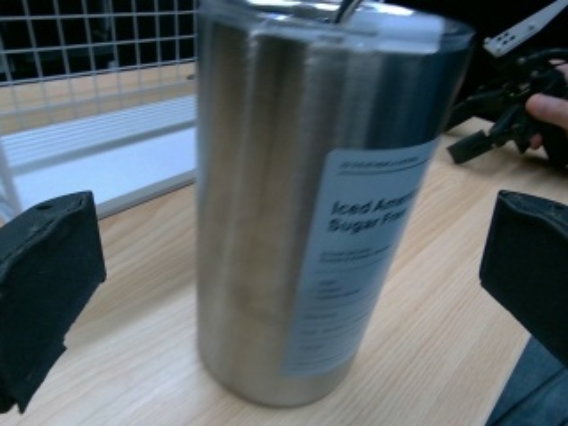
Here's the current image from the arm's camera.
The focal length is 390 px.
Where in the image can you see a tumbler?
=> [306, 194]
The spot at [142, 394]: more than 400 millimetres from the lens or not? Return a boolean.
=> False
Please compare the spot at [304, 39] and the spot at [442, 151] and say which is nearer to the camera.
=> The spot at [304, 39].
